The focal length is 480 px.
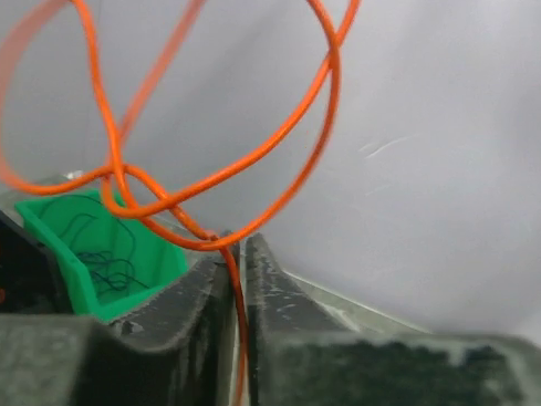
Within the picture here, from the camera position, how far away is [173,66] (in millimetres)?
701

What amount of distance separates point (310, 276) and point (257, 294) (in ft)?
2.116

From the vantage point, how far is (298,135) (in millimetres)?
669

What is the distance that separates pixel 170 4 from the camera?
672 mm

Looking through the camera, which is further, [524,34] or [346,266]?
[346,266]

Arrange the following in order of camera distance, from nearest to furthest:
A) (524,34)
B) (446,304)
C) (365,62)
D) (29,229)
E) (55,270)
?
(55,270), (29,229), (524,34), (365,62), (446,304)

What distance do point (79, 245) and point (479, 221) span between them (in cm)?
50.4

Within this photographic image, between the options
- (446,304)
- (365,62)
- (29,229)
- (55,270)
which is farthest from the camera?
(446,304)

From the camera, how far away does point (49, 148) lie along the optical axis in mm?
725

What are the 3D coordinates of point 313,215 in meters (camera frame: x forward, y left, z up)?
(0.699, -0.062, -0.017)

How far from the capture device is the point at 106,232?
22.77 inches

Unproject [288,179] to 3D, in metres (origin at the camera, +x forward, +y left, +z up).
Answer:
(0.694, -0.025, 0.034)

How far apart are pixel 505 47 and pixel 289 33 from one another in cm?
26.3

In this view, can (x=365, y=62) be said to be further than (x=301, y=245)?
No

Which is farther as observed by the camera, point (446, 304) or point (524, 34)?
point (446, 304)

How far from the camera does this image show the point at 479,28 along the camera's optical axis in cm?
55.4

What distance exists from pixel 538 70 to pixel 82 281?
0.542 m

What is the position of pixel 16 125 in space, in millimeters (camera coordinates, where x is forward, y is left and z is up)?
(649, 353, 108)

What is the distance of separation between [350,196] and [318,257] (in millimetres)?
109

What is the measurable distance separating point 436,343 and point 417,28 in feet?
1.997

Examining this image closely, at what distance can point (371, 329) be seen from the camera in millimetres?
603

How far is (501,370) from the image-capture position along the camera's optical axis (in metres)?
0.033

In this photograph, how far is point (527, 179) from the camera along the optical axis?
0.589 m
